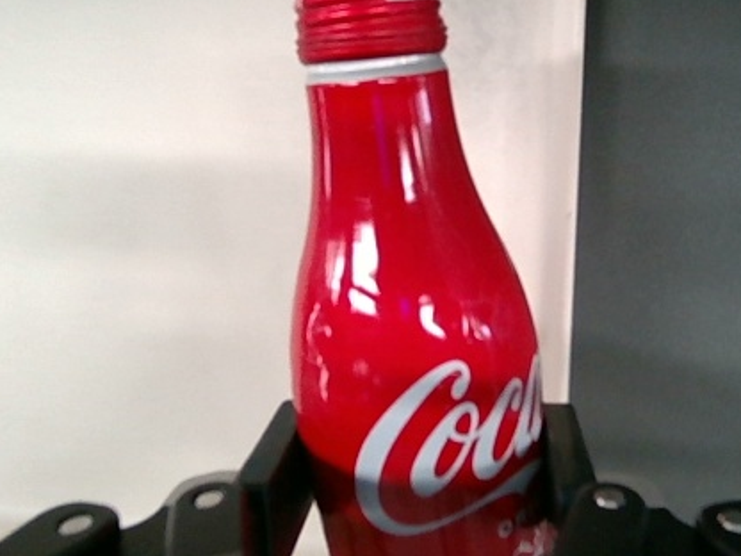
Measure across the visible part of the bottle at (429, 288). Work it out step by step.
True size ≈ 3.9 cm
Edges: (295, 298), (519, 283)
Apparent size = sqrt((519 - 295)^2 + (298 - 283)^2) = 225 px
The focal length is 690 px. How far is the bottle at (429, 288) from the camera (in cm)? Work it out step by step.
Depth = focal length * true size / apparent size = 690 * 3.9 / 225 = 12.0 cm
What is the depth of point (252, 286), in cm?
25.1
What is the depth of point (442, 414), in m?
0.111
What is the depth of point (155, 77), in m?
0.246
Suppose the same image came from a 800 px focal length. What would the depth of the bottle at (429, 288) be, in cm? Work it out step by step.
Depth = focal length * true size / apparent size = 800 * 3.9 / 225 = 13.9 cm
